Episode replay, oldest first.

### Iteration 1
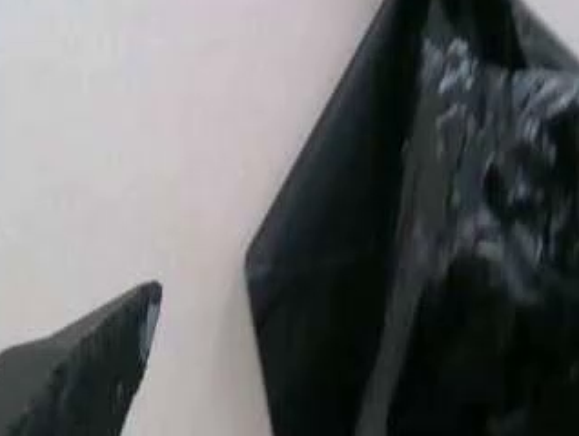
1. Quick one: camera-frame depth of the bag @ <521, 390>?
~24.0cm
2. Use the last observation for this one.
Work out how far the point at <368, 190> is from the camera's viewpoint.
~34.1cm
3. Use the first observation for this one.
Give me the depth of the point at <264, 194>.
~35.6cm

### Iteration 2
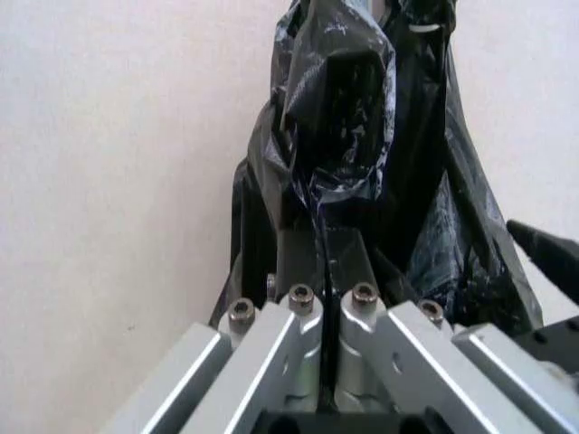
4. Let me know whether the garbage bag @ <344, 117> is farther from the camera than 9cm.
yes
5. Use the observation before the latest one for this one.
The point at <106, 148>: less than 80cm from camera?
yes

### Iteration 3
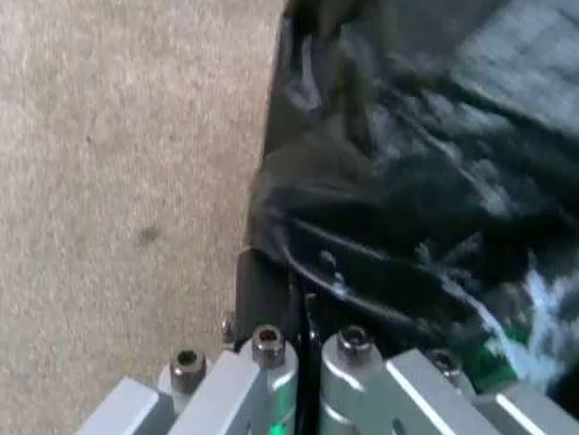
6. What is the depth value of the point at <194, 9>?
~45.3cm
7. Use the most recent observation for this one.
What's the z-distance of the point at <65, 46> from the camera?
~37.2cm
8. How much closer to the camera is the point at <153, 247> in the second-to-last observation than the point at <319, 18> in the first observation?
6.9cm
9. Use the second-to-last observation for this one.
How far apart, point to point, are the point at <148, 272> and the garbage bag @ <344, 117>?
~24.2cm
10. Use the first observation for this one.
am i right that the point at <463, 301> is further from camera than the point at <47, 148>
no
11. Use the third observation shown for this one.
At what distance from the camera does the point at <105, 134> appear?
~35.3cm
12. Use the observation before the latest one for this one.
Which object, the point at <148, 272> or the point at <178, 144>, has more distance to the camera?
the point at <148, 272>
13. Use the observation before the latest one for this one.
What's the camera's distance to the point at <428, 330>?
~7.3cm
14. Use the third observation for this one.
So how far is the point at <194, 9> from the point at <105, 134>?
~16.8cm
